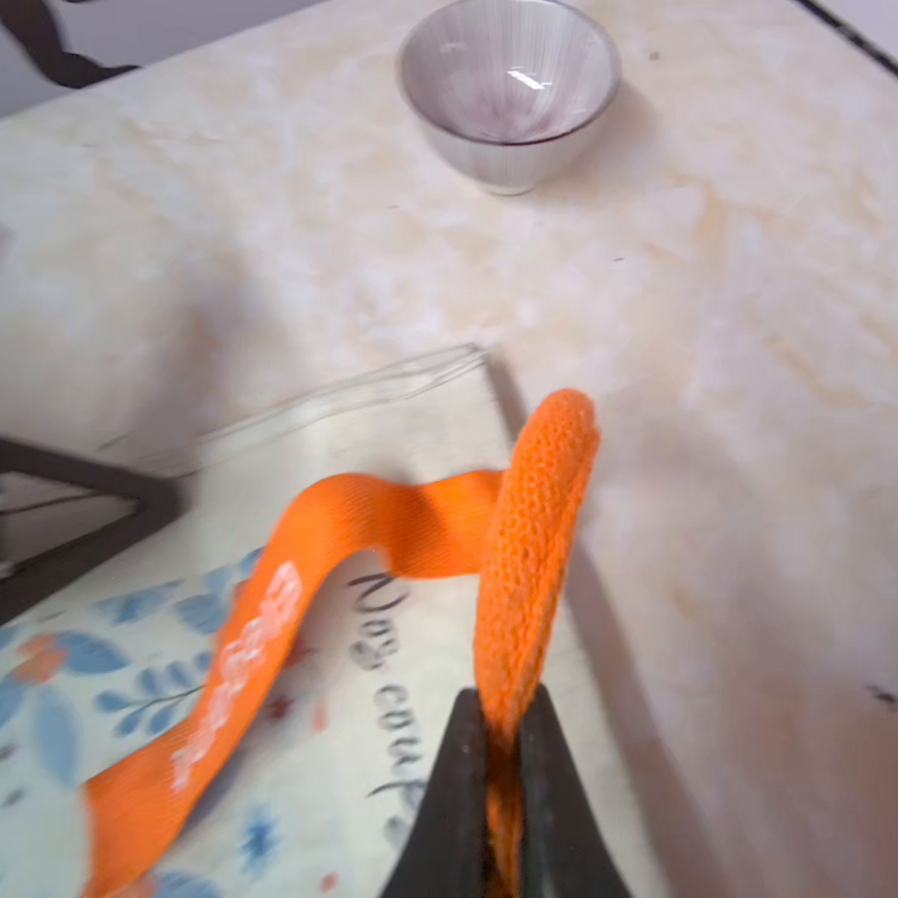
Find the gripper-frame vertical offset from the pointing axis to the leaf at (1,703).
down 9 centimetres
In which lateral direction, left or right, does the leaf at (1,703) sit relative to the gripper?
left
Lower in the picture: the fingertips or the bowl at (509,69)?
the fingertips
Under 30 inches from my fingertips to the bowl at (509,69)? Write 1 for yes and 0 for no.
1
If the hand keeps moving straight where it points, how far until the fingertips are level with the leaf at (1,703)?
~7 centimetres
